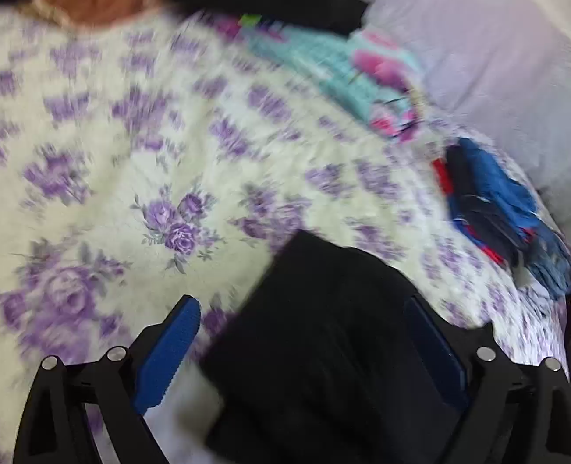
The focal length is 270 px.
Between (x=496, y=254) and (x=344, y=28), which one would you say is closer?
(x=344, y=28)

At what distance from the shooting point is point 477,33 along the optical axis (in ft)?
1.500

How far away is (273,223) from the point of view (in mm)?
192

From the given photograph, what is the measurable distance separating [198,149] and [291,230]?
0.094 meters

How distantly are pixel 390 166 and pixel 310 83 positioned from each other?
0.182 m

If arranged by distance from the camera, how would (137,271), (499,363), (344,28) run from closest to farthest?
1. (499,363)
2. (137,271)
3. (344,28)

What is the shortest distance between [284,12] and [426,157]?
15.75 inches

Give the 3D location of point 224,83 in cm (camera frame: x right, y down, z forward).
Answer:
(-7.1, -16.5, 26.2)

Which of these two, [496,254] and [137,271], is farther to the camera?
[496,254]

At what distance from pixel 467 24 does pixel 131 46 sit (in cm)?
82.4

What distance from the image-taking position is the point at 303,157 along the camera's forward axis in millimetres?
256

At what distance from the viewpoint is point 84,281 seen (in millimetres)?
102

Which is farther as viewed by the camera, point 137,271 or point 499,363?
point 137,271

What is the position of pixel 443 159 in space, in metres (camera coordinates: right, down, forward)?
(0.342, -0.157, 0.495)

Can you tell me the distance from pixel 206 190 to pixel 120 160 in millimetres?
65

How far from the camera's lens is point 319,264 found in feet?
0.530

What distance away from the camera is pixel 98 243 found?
115mm

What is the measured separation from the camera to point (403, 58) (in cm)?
46.4

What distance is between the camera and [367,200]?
264 mm

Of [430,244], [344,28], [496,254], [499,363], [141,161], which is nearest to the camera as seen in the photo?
[499,363]

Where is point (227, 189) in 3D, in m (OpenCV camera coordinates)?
(-0.041, -0.030, 0.187)

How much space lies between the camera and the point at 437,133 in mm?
599

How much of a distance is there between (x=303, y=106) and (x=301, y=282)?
24.8cm
